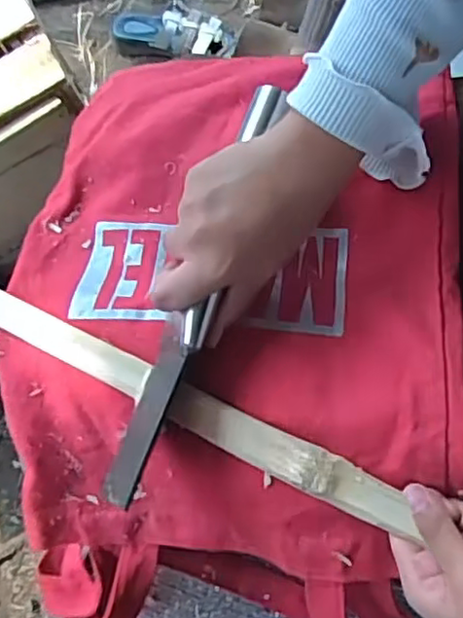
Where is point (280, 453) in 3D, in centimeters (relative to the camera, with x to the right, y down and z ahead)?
(3.0, 8.4, 38.8)

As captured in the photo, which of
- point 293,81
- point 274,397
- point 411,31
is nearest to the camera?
point 411,31

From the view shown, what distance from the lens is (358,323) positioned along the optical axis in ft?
1.349

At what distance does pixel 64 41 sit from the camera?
124.0cm

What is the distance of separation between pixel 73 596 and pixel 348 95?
1.305 ft

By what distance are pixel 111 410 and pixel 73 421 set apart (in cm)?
3.1

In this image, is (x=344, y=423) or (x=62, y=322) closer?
(x=344, y=423)

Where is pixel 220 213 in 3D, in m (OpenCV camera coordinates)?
(-0.006, -0.055, 0.367)

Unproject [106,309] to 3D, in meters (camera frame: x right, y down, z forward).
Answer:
(-0.080, -0.001, 0.434)

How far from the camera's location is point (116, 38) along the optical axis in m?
1.192

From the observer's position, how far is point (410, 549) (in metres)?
0.365

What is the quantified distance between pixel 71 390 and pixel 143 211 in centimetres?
13.4

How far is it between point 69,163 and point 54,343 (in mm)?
151

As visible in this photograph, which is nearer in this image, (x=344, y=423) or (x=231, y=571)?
(x=344, y=423)

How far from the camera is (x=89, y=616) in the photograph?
48.5 cm

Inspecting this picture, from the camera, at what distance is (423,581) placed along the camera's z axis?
0.354 meters

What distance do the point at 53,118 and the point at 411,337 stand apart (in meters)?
0.490

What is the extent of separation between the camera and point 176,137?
0.472 m

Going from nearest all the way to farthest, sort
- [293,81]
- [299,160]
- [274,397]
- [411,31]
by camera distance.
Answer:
[411,31] → [299,160] → [274,397] → [293,81]

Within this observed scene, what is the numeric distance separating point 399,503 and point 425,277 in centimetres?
13.9

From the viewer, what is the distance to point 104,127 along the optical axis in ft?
1.616

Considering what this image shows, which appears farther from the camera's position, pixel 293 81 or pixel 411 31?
pixel 293 81

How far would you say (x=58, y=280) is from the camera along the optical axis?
45.4 cm
